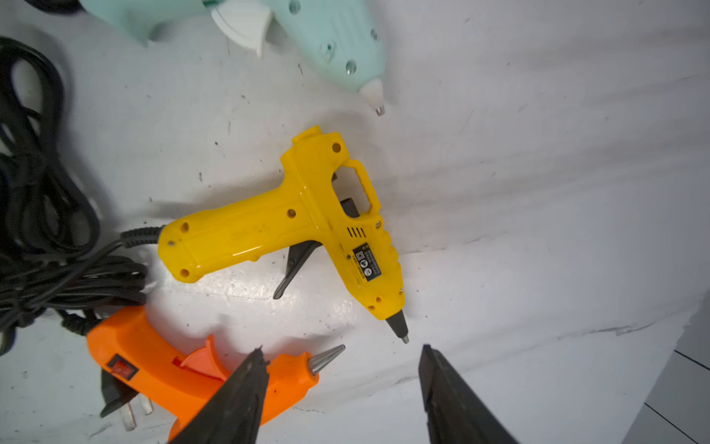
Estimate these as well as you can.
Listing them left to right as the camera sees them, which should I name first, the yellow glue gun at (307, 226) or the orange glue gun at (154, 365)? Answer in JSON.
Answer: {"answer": "the orange glue gun"}
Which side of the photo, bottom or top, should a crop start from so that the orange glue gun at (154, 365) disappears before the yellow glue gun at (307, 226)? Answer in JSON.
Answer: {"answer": "bottom"}
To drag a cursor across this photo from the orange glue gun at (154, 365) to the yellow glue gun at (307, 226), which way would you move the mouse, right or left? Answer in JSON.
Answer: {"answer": "right"}
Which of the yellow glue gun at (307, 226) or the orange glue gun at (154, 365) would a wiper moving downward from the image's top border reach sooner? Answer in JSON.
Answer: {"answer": "the yellow glue gun"}
